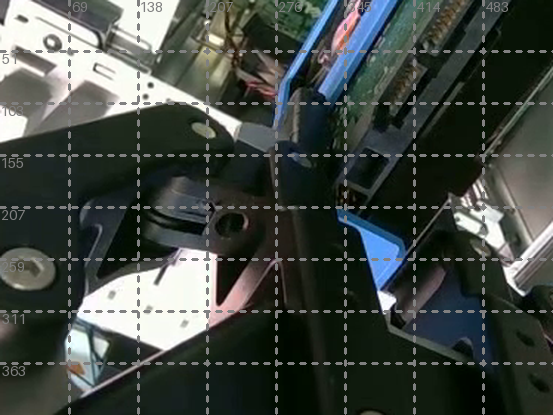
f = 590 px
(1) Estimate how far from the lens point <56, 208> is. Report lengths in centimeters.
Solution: 8.2 centimetres
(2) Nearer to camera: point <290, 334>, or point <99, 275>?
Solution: point <290, 334>
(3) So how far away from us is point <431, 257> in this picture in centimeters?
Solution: 12.6 centimetres
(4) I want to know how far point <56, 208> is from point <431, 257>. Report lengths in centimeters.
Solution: 7.8 centimetres
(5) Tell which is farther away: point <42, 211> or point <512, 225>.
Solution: point <512, 225>
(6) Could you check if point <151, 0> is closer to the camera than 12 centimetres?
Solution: no
